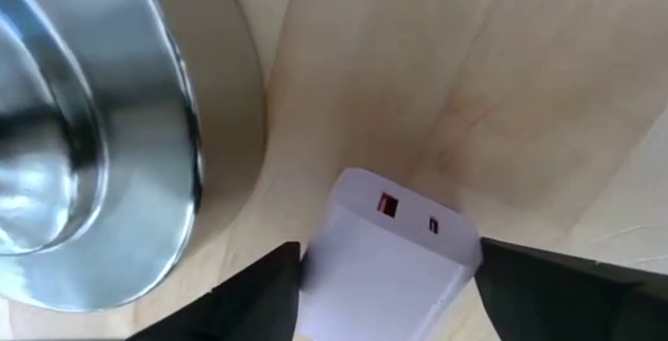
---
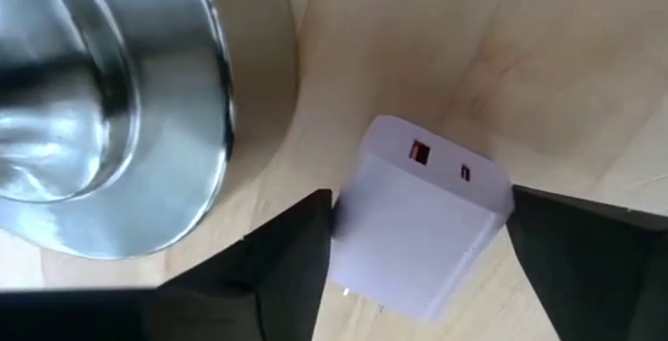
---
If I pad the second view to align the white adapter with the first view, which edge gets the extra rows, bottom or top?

top

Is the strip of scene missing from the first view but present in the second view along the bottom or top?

bottom

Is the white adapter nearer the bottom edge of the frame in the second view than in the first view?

no

